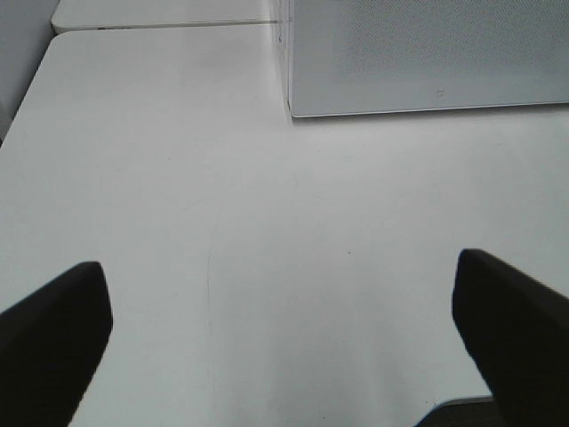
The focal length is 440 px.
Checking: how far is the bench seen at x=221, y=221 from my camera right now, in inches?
18.2in
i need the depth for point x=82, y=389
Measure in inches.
4.2in
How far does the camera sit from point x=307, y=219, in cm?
46.3cm
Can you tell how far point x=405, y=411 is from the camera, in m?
0.342m
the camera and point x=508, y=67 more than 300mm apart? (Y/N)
Y
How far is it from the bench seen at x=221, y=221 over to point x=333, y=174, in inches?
5.5in
